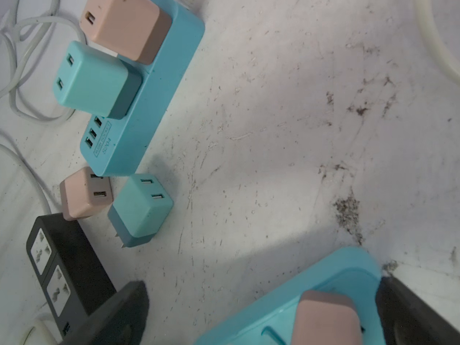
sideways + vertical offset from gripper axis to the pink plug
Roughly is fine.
1 inch to the right and 1 inch down should do it.

